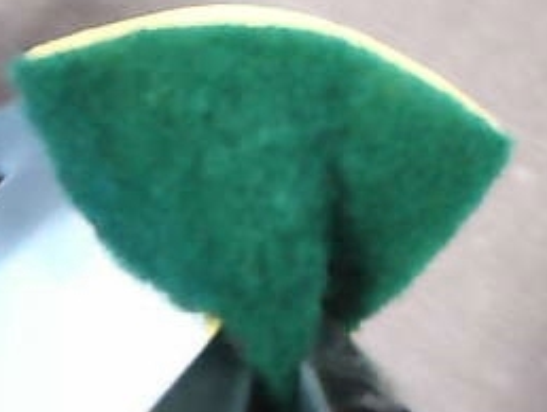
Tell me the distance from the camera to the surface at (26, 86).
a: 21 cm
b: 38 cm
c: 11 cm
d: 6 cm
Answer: c
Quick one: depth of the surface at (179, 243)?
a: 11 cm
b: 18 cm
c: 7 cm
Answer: a
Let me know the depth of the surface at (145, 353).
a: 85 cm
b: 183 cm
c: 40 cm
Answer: c
